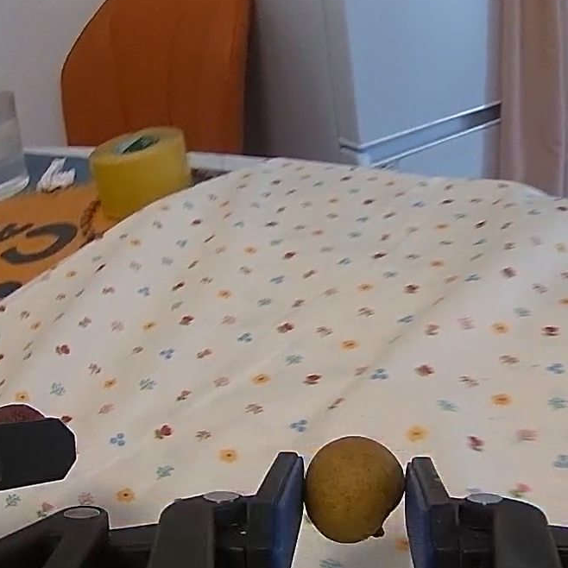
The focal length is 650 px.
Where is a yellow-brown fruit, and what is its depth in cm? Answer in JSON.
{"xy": [350, 499], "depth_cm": 13.1}
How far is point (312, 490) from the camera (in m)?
0.135
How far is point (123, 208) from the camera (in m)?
0.481
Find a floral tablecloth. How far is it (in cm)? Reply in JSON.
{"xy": [426, 307], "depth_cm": 34.0}
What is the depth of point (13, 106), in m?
0.548
